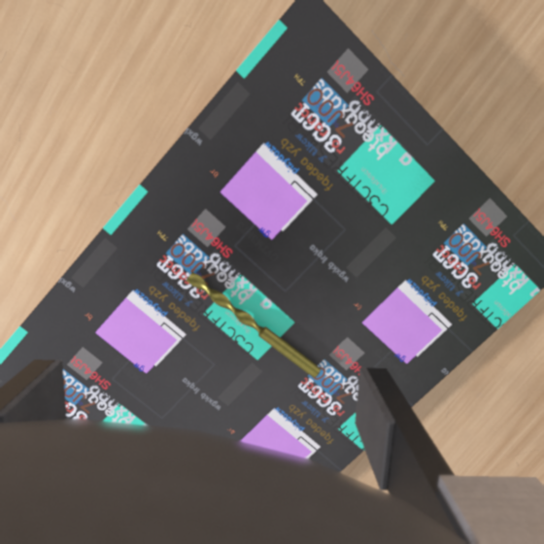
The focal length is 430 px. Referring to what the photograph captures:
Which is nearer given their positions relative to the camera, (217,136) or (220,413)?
(217,136)

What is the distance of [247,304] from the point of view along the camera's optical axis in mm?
149

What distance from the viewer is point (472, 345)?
0.153 m

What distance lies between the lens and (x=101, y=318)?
150 millimetres

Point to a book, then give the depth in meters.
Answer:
(293, 248), 0.145 meters

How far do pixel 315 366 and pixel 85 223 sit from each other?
3.88 inches

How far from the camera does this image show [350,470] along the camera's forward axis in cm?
18.3

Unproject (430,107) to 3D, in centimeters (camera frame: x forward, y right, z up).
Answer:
(15.1, 5.6, 5.8)

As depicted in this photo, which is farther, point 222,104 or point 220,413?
point 220,413

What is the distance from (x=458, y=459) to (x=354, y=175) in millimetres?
130

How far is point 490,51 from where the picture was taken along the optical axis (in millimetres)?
147

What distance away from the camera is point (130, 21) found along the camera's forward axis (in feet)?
0.472

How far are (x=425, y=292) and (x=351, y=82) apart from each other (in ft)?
0.241

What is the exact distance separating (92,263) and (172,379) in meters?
0.049

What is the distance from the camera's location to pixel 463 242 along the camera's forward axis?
0.145 metres

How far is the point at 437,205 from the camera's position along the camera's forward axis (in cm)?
14.2

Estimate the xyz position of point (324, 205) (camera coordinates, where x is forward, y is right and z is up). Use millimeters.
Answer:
(142, 17, 22)
